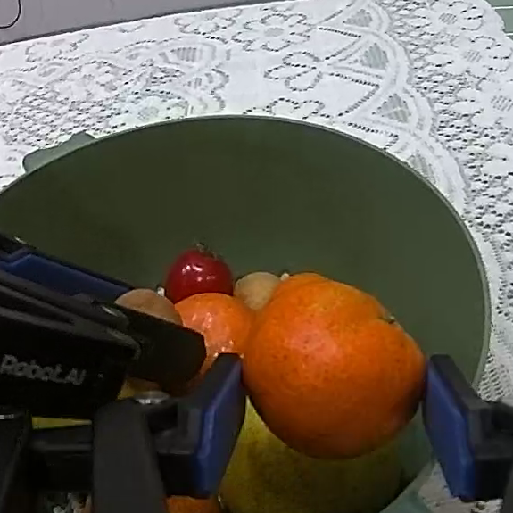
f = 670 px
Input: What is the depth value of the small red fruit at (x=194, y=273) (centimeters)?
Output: ~27.7 cm.
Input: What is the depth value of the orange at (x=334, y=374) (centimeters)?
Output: ~13.2 cm.
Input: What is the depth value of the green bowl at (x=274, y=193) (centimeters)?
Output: ~28.2 cm.
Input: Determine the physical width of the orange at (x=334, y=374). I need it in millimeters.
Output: ~40 mm.
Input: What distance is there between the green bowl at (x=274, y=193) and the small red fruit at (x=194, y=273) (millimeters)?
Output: ~48 mm.
